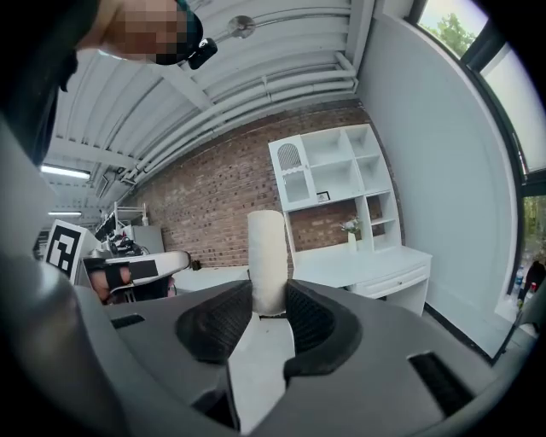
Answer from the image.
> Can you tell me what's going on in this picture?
A gripper with black jaws holds up a white cylinder in a room with a brick wall, a white desk with shelves and tall windows, while a person is partly visible at the upper left.
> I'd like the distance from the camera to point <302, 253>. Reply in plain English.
Relative to the camera, point <302, 253> sits at a depth of 1.25 meters.
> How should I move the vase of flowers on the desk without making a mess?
Keep it upright and grip the vase
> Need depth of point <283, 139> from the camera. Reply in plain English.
The distance between the camera and point <283, 139> comes out to 1.07 meters.
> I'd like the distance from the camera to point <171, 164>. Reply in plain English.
In camera coordinates, point <171, 164> has a depth of 1.84 meters.
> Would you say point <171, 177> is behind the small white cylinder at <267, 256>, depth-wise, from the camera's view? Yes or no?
yes
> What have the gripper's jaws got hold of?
A white cylinder
